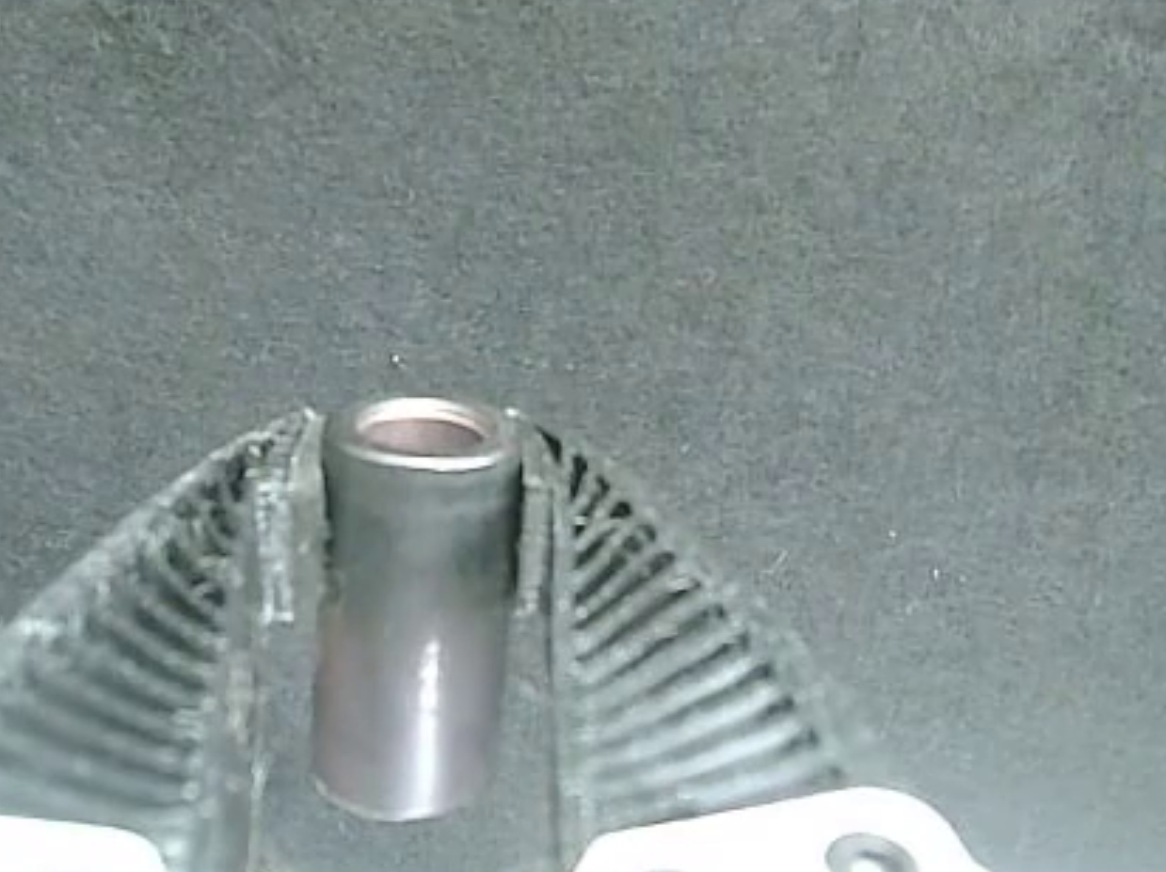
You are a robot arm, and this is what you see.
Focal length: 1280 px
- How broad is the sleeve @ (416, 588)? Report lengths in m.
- 0.018 metres
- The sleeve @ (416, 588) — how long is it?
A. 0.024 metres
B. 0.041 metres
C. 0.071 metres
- B
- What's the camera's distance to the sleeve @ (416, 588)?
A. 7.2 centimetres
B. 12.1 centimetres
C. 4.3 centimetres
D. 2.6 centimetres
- B
